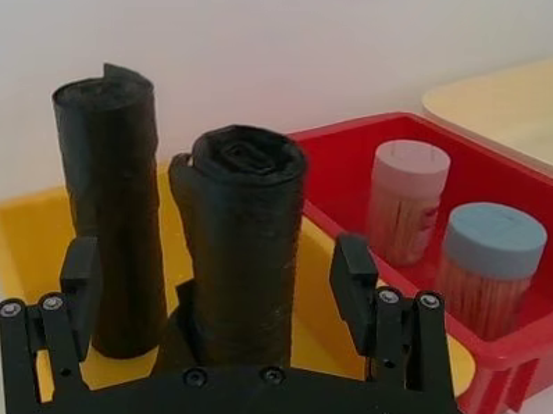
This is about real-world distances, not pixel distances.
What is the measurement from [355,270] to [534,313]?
0.290 metres

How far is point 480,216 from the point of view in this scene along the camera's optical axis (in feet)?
1.153

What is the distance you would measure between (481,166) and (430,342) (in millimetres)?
338

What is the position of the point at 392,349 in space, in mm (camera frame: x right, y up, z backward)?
(31, -39, -154)

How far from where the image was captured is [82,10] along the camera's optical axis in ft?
1.260

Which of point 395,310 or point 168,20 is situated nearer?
point 395,310

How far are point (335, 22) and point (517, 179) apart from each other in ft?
0.716

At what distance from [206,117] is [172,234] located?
0.116m

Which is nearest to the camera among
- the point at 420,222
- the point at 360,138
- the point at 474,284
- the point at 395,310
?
the point at 395,310

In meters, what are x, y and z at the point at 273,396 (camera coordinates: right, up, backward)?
(-0.001, -0.042, -0.122)

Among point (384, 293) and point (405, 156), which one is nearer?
point (384, 293)

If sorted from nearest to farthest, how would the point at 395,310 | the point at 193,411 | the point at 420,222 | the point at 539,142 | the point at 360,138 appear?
the point at 193,411
the point at 395,310
the point at 420,222
the point at 360,138
the point at 539,142

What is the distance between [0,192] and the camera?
0.425m

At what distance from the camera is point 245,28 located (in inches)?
18.42

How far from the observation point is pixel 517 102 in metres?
0.673

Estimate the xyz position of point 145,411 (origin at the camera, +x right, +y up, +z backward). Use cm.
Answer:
(-2.8, -4.4, -11.6)

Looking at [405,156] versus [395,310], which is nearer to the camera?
[395,310]

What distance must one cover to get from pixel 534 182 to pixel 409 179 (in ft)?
0.328

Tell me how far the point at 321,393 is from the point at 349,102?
1.574 ft

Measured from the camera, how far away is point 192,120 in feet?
1.555

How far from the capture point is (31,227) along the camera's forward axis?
370mm

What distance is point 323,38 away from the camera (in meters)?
0.524

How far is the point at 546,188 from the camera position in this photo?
1.368 ft
